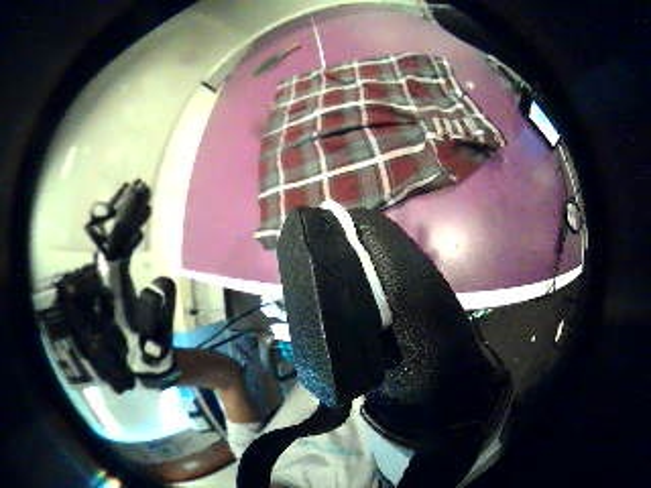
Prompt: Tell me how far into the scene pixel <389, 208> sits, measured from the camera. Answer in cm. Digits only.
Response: 17.7

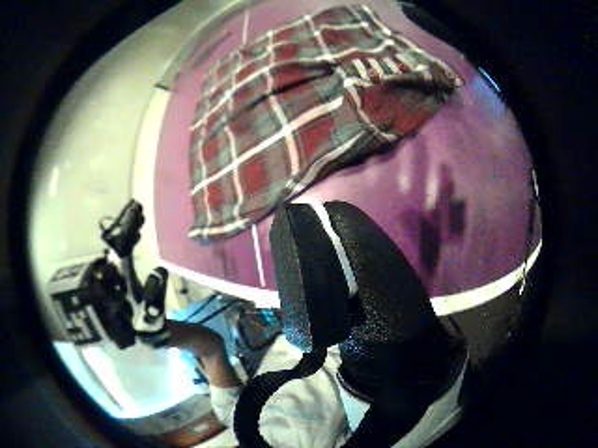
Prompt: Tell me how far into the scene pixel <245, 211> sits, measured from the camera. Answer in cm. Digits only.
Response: 16.3

